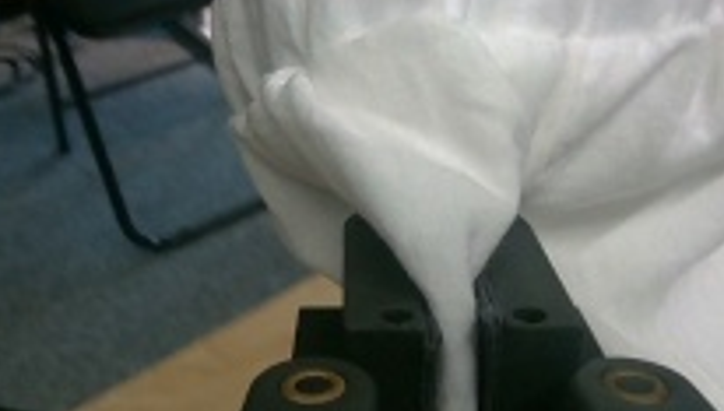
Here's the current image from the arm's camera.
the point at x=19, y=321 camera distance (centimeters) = 120.9
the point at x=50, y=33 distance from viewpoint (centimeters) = 115.9
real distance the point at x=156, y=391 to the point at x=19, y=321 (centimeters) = 92.9
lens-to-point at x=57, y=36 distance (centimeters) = 115.6
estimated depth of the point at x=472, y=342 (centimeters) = 8.9
